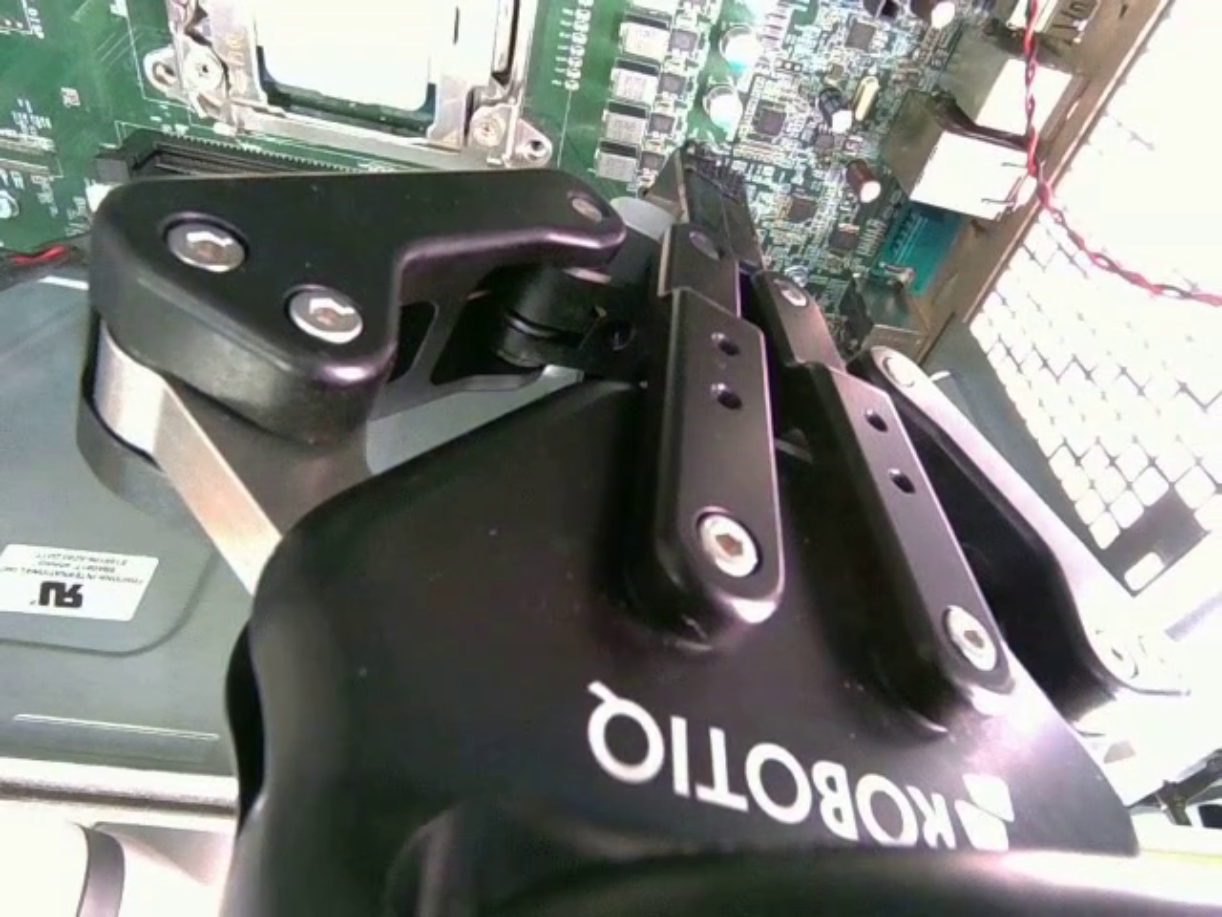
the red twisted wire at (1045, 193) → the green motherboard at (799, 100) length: 7.3 cm
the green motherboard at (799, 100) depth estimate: 19.2 cm
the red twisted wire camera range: 14.3 cm
